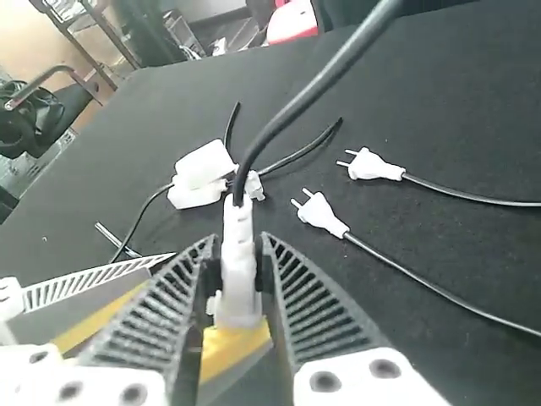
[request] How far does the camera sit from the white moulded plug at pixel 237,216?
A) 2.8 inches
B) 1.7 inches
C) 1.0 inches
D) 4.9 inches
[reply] D) 4.9 inches
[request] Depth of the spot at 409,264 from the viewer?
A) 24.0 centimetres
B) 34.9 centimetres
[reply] A) 24.0 centimetres
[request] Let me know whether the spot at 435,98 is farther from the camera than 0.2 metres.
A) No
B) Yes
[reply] B) Yes
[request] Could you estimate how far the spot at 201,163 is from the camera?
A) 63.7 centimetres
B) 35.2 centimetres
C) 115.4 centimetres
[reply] B) 35.2 centimetres
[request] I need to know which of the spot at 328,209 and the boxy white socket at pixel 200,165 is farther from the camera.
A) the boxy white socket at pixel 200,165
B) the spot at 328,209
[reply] A) the boxy white socket at pixel 200,165
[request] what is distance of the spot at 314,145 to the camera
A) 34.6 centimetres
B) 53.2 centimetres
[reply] A) 34.6 centimetres
